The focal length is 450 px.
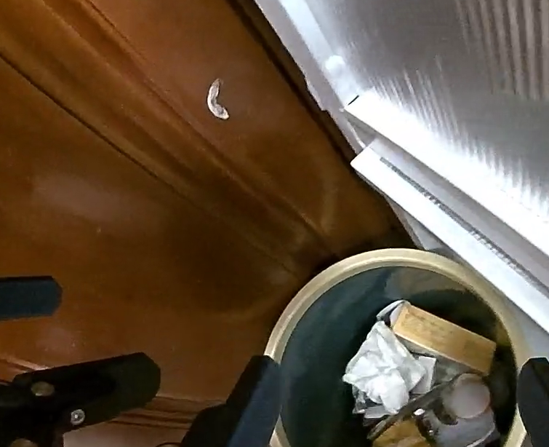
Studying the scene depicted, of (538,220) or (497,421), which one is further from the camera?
(497,421)

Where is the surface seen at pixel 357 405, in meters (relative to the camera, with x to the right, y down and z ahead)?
(0.095, 0.224, 0.519)

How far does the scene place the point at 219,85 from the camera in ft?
0.84

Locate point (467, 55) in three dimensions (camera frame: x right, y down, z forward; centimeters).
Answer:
(5.4, -5.0, 11.8)

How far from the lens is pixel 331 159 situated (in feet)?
1.13

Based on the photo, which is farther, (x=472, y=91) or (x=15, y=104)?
(x=15, y=104)

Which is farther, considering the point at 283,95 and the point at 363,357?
the point at 363,357

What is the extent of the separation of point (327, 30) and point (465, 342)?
15.89 inches

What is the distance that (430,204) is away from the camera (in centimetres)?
20.7

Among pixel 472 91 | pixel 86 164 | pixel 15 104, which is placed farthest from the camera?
pixel 86 164

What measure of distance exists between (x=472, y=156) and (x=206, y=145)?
168 mm

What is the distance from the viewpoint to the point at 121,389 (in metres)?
0.13

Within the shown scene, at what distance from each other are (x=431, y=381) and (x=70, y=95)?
462 mm

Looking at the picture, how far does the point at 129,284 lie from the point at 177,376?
136 millimetres

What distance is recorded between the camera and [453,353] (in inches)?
18.16

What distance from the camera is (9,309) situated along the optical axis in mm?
185

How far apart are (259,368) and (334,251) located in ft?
1.06

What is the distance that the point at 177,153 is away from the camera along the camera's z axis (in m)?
0.27

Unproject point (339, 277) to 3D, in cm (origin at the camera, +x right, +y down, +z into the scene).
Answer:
(5.9, 5.0, 41.3)

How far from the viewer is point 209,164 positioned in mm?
290

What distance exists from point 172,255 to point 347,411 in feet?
1.07

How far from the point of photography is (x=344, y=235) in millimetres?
414

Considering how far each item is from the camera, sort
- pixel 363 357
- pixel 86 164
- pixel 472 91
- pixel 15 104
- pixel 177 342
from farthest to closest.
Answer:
pixel 363 357
pixel 177 342
pixel 86 164
pixel 15 104
pixel 472 91
